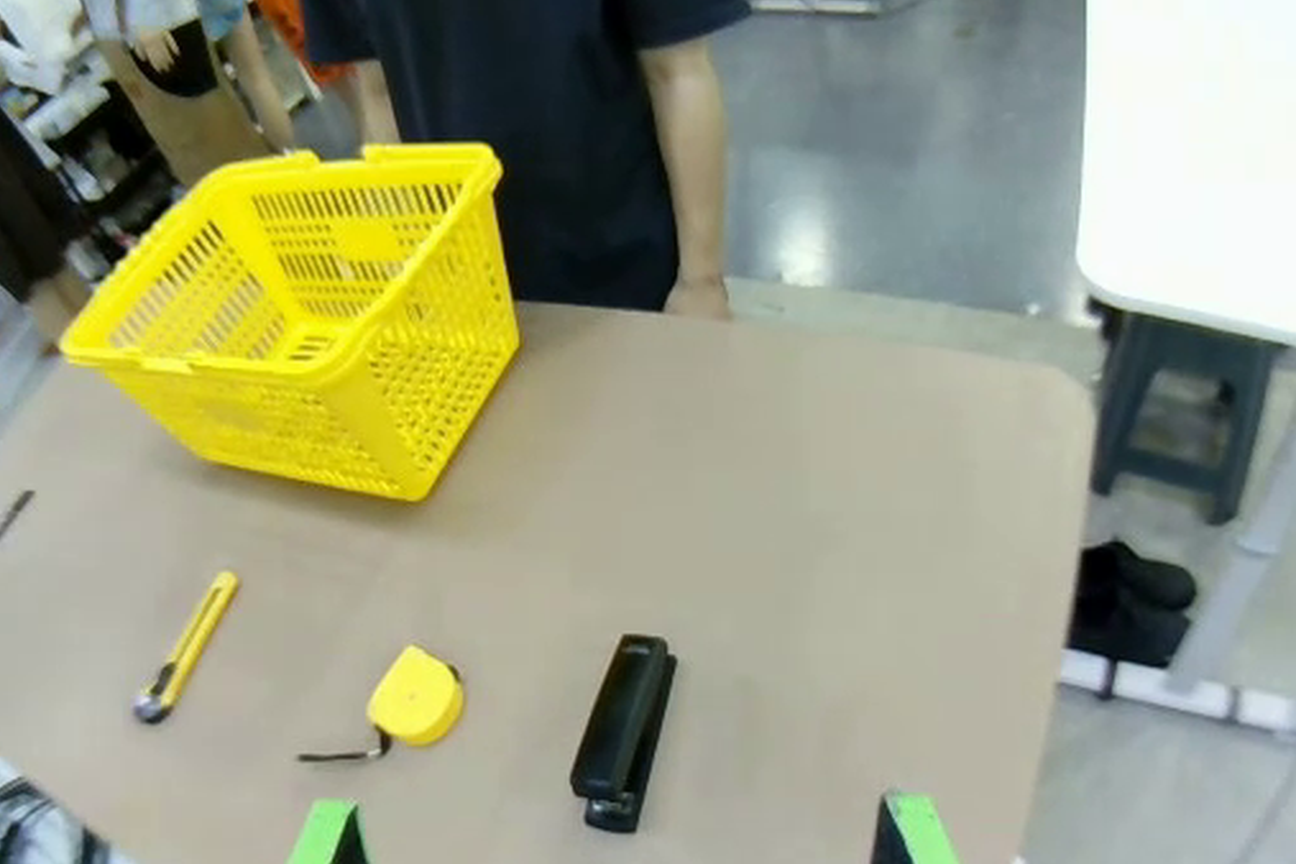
(1) Work out how far the basket at <313, 318> is from the black stapler at <624, 727>.
Solution: 598 mm.
(2) Would the black stapler at <624, 727> make it through a 94 mm-wide passage?
Solution: Yes.
(3) distance from camera to the black stapler at <624, 727>?
Solution: 530 mm.
(4) Estimate depth: the basket at <313, 318>.
Solution: 910 mm.
